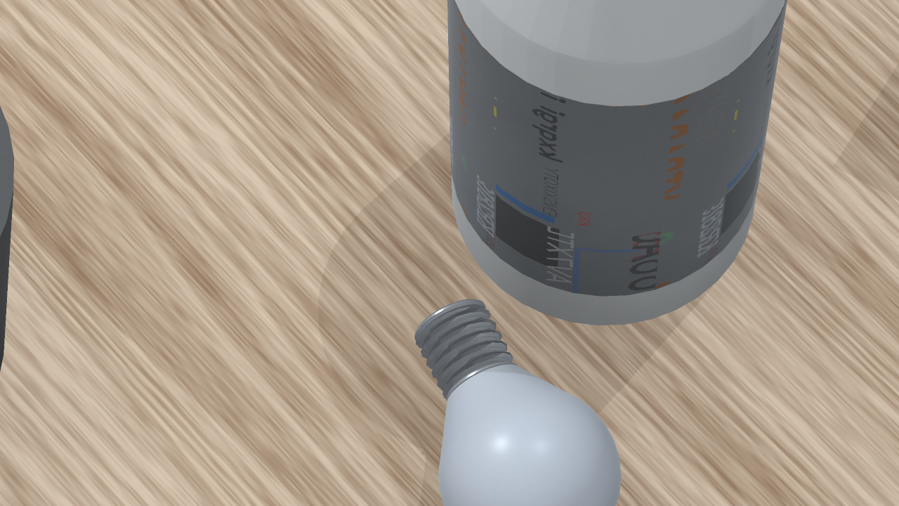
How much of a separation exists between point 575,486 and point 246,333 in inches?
3.57

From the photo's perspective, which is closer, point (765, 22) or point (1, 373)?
point (765, 22)

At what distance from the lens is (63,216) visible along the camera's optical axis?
754 mm

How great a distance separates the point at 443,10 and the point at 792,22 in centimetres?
7.8

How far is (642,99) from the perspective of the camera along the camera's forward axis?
0.650 m

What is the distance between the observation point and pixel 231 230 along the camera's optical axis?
752 millimetres

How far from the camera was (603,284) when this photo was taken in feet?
2.371

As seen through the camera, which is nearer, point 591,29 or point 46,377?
point 591,29

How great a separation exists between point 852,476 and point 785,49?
0.338 feet

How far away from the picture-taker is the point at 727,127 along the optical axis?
677 mm

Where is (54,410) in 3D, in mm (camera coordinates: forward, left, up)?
(734, 84, -34)

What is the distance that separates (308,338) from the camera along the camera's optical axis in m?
0.741

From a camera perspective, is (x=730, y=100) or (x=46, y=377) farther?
(x=46, y=377)

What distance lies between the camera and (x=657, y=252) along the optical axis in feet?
2.336

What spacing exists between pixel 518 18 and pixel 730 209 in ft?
0.315

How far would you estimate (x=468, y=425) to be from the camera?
69.8 centimetres

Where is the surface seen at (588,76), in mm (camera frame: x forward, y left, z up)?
(643, -26, 33)
